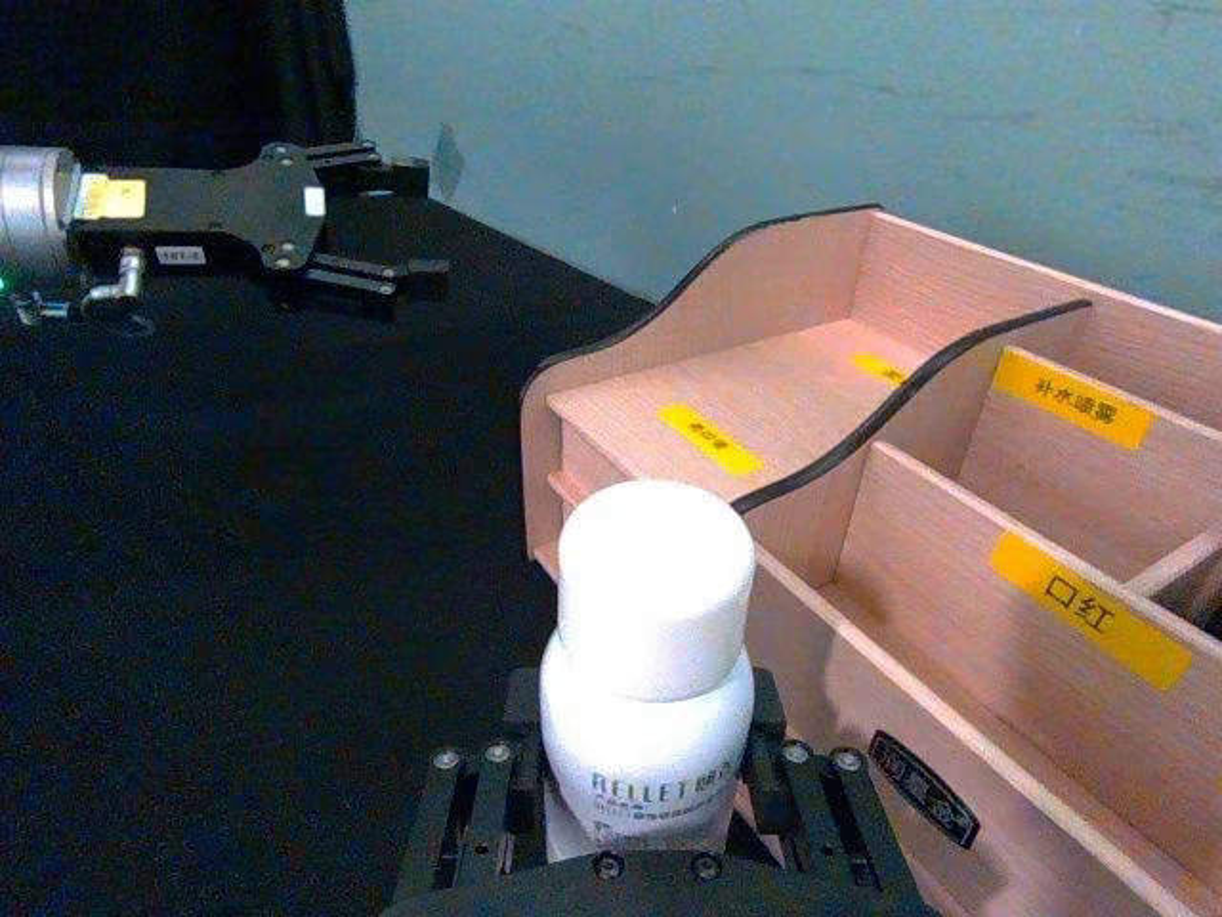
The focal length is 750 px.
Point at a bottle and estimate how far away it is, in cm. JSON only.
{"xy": [646, 686], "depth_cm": 12.3}
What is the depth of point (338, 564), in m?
0.337
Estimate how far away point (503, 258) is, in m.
0.675
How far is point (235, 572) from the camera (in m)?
0.330
